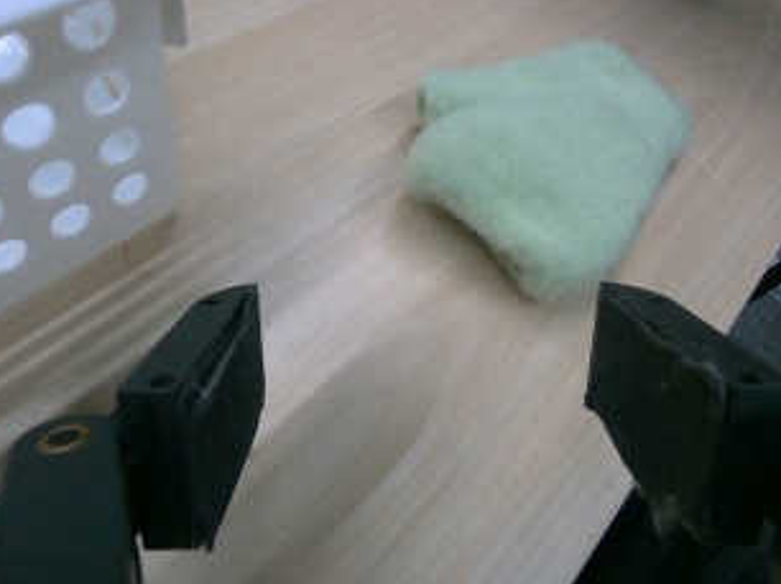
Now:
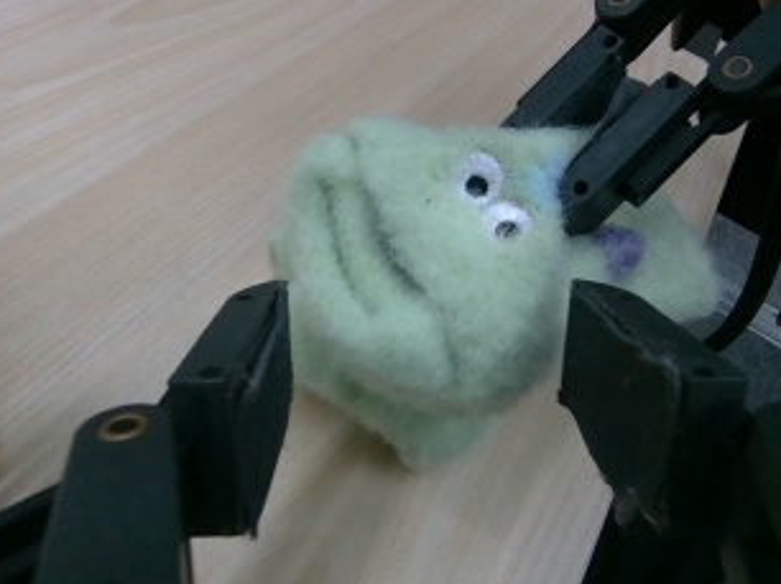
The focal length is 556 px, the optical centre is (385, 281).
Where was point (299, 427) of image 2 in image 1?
[428, 248]
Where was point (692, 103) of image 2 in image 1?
moved
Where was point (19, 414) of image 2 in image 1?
[193, 197]
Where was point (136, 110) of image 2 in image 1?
out of view
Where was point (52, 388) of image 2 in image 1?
[219, 182]
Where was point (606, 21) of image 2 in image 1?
moved
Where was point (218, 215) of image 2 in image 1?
[362, 70]
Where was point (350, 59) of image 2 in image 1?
out of view
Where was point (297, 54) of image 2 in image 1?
out of view
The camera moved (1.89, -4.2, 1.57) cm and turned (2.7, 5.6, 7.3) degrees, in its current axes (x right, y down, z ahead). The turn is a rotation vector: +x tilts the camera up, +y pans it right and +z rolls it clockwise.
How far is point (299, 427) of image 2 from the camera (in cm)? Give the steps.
In image 1: (428, 248)
Lens distortion: small
Corrected for the turn = (428, 248) rotated by (-2.7, -5.6, -7.3) degrees = (371, 273)
Shift in y = 273 - 427 = -154 px
Pixels from centre = 273 - 281 = -8 px
Depth = (focal length × move down - pixels from centre × move ahead) / shift = (556 × (-4.2) - (-8) × 1.57) / (-154) = (-2335.2 - (-12.56)) / (-154) = -2322.64 / (-154) = 15.1 cm
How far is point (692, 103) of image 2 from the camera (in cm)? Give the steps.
In image 1: it moved, so can't triangulate
Depth by eye ≈ 11.1 cm
